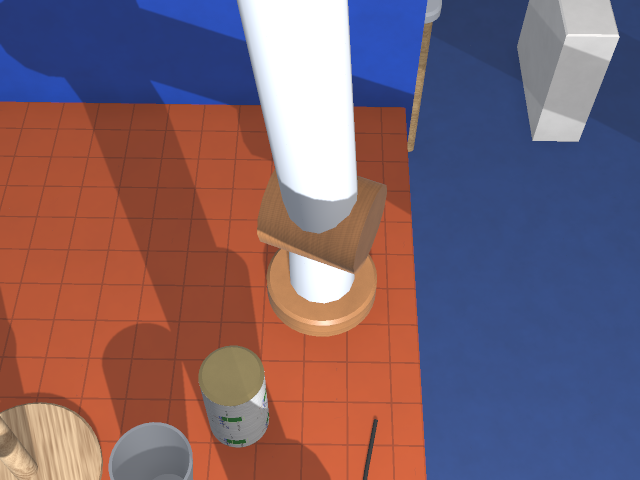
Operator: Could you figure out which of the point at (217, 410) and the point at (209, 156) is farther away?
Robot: the point at (209, 156)
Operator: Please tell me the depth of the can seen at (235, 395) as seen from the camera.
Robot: Close to 0.846 meters.
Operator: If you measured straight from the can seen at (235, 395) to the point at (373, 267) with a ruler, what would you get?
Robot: Close to 0.267 meters.
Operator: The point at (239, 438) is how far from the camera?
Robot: The depth is 0.917 meters.
